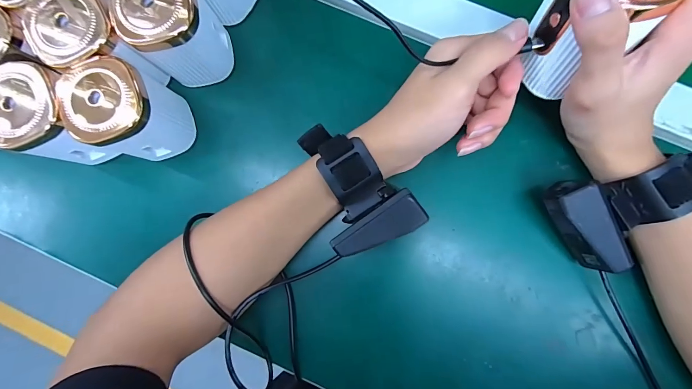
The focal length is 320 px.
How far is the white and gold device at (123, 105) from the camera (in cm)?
24.0
